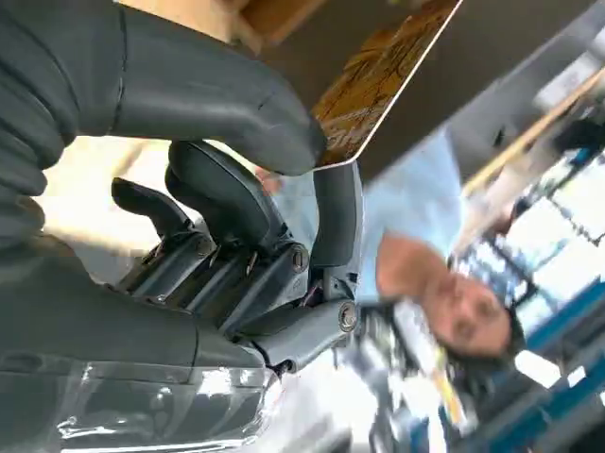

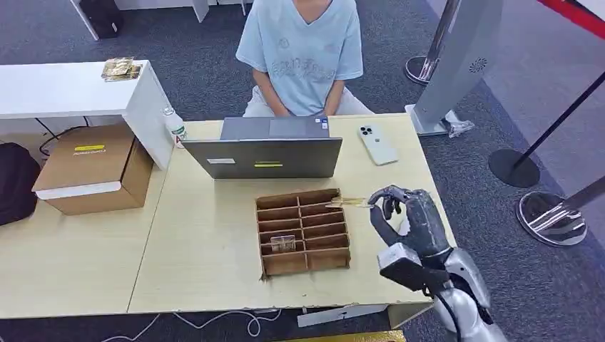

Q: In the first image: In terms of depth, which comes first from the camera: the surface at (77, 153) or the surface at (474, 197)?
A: surface at (77, 153)
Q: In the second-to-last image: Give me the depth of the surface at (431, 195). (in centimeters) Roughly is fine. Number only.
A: 90
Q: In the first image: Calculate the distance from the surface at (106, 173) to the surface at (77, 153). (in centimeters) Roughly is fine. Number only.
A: 5
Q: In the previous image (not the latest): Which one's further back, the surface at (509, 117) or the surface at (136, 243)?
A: surface at (509, 117)
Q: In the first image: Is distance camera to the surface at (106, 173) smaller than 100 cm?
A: Yep
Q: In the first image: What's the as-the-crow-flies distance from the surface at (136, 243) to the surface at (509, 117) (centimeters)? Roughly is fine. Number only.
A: 273
